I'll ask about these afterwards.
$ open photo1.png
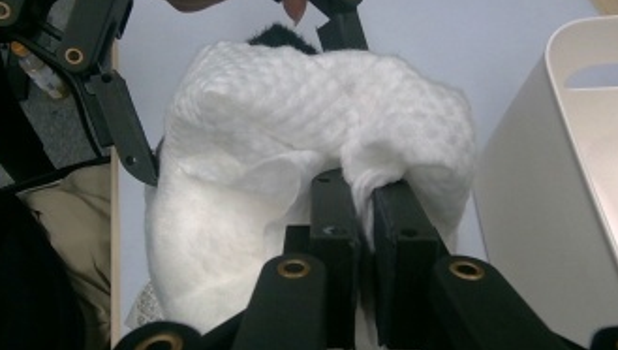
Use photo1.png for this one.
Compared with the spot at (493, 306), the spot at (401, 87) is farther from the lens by 3.6 centimeters.
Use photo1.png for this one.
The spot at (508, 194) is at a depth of 26.7 centimeters.
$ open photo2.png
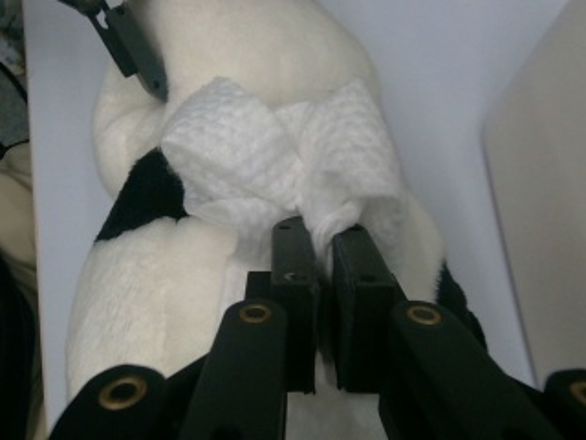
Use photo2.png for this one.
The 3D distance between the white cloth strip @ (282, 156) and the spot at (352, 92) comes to 2.9 centimeters.
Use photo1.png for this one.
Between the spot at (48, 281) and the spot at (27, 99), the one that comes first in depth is the spot at (48, 281).
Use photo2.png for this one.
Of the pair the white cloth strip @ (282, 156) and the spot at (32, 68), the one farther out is the spot at (32, 68).
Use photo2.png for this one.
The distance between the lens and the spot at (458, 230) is 24.1 centimeters.
